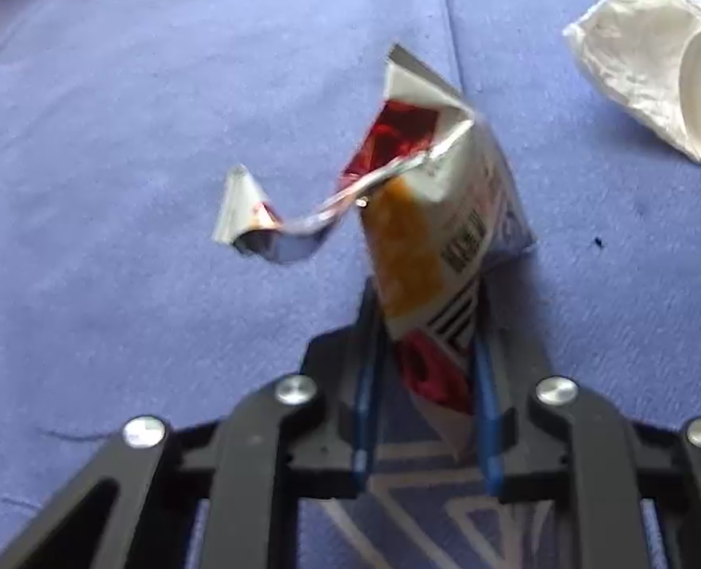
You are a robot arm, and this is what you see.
1. So is point [557, 143] further from the camera than 29 centimetres, would you say? Write 1 for yes and 0 for no.
0
2. Compute the depth of point [48, 470] in camera coordinates. In centimeters, please. Leave out the unit.
11.6
3. Point [127, 288] and point [459, 0]: which of them is farther from the lens?
point [459, 0]
4. What's the depth of point [149, 149] in this frame? In centimeters, please. Leave out the unit.
17.4
5. Estimate, in the real 3D scene, the distance from point [48, 470] to point [193, 304]. In centimeters, please. Leave out the unit.
6.9
